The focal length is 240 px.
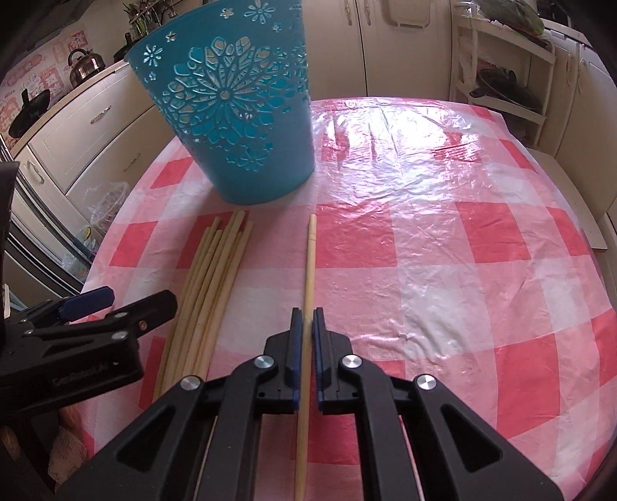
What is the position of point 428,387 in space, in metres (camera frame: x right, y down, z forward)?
(0.039, 0.043, 0.063)

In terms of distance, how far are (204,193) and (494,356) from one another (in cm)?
27.0

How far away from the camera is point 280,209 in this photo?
0.605 feet

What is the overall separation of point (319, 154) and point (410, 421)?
0.728 feet

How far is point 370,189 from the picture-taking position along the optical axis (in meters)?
0.179

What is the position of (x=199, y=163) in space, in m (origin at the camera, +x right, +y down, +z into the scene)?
(-0.086, -0.074, 0.163)

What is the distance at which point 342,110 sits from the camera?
26.6 cm

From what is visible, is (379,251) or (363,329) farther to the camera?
(379,251)

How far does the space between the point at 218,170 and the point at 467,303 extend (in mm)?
191

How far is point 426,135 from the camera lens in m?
0.210

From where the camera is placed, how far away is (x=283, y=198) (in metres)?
0.191

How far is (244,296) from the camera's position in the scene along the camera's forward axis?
0.146m

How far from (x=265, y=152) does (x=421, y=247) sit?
123 mm

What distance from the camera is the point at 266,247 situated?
16.5cm

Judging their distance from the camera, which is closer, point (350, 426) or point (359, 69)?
point (350, 426)

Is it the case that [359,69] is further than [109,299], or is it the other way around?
[359,69]

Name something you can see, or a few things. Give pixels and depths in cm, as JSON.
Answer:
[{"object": "teal basket", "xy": [238, 116], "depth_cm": 12.0}]

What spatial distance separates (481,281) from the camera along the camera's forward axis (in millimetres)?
119
